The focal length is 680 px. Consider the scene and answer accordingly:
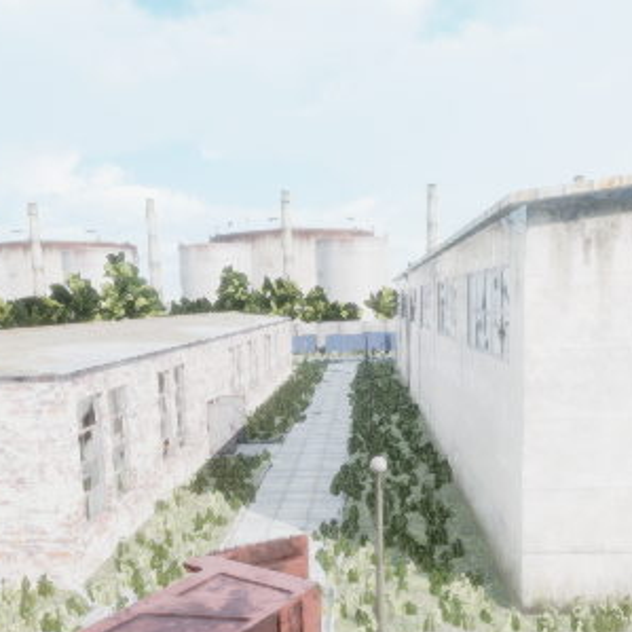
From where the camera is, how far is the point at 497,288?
4459 cm

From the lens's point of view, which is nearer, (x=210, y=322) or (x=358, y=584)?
(x=358, y=584)

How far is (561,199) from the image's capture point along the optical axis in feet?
42.0

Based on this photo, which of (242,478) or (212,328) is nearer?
(242,478)

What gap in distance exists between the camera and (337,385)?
51339 millimetres

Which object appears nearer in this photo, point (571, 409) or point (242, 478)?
point (571, 409)

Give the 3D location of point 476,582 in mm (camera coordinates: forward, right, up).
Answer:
(14004, 3465, -5784)

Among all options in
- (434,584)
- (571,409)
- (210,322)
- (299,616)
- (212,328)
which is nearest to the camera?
(299,616)

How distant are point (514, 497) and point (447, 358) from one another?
37.4 feet

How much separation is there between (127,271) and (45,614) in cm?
5604

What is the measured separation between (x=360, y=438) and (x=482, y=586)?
1722 cm

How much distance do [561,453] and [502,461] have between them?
2.21 meters

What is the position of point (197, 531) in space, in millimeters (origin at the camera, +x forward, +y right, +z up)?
(18616, -3387, -6212)

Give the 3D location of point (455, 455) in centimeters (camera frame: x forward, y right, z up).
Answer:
(2266, 474, -484)

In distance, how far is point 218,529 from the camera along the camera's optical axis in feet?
61.5

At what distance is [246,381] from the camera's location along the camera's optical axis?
1502 inches

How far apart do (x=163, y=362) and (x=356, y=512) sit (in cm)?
826

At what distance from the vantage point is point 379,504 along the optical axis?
1226 centimetres

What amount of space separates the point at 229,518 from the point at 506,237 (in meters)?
11.4

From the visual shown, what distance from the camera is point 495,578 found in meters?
14.8

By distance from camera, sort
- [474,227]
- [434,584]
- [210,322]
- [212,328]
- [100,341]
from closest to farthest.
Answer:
[434,584] < [474,227] < [100,341] < [212,328] < [210,322]

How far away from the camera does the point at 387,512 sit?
18616mm

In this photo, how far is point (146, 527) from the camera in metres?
19.1
